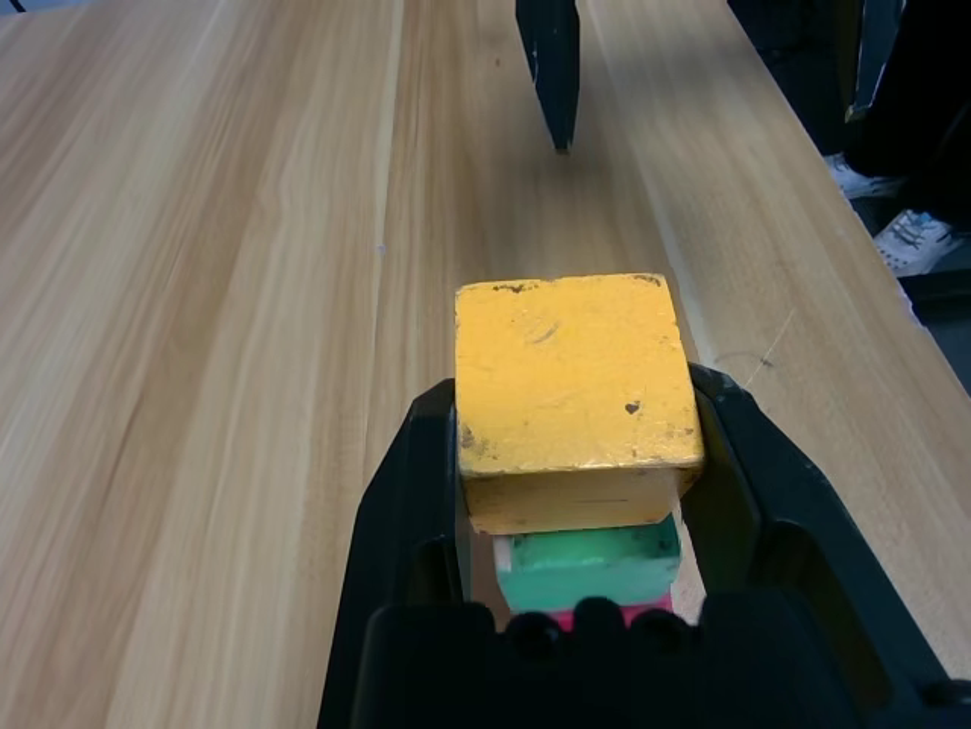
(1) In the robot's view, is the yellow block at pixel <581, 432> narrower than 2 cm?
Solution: No.
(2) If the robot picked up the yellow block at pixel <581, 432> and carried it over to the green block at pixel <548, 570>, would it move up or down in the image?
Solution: Down.
